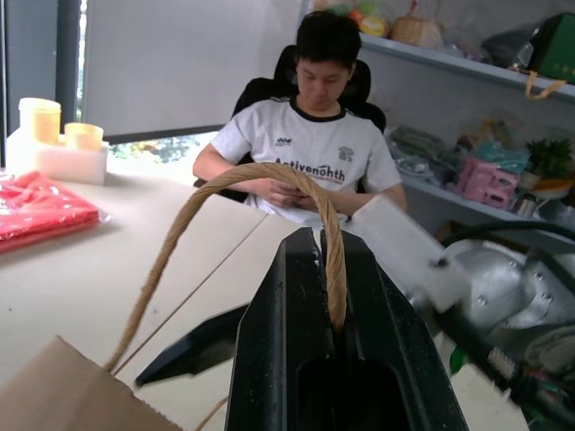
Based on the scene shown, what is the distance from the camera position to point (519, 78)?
1.33 m

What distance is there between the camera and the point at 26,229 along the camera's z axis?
0.44m

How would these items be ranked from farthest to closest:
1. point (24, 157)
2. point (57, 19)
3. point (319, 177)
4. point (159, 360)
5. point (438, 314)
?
point (319, 177) > point (57, 19) > point (24, 157) > point (438, 314) > point (159, 360)

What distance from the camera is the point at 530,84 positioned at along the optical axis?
1.33 meters

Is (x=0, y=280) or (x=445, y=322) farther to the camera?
(x=0, y=280)

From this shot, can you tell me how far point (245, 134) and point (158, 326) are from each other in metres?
0.85

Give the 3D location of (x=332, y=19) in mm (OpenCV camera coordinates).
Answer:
(112, -488, 957)

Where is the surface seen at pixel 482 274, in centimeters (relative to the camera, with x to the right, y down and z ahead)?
(11.0, 3.3, 21.9)

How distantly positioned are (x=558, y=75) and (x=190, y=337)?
1585 millimetres

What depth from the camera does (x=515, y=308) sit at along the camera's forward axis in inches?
8.64

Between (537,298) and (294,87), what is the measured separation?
1098 mm

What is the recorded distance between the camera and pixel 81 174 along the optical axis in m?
0.63

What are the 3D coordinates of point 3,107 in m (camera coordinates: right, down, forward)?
(-0.702, -0.267, 0.923)

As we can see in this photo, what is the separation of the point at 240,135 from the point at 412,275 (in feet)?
3.35

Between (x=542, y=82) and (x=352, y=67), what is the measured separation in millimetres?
748

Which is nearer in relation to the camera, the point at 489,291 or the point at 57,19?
the point at 489,291

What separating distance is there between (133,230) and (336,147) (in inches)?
27.45

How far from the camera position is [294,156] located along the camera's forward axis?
1110 mm

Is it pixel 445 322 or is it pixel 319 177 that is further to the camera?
pixel 319 177

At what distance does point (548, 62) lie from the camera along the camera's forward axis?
130.0 centimetres

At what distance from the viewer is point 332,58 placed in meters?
0.97

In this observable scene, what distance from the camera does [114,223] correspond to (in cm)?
55.1

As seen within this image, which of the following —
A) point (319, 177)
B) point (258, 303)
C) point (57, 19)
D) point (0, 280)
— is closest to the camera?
point (258, 303)
